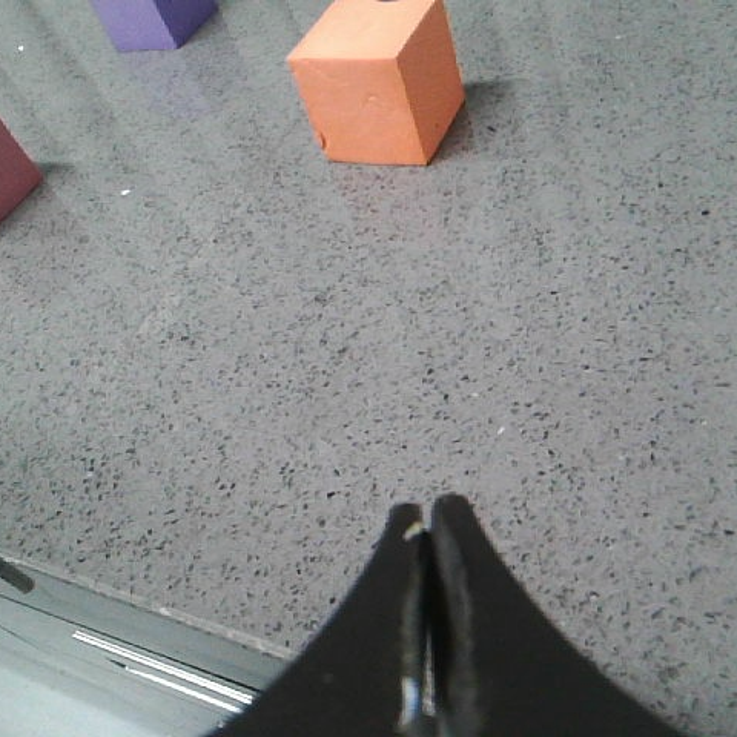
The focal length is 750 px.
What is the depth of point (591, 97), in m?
0.371
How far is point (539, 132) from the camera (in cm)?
36.4
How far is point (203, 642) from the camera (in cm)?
24.6
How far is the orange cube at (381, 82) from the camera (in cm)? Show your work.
Real size ≈ 8.4 cm
Edge pixels: (295, 82), (461, 82)
Size in pixels = 461 - 295 = 166 px
Depth = focal length · real size / size in pixels = 750 · 8.4 / 166 = 38.0 cm
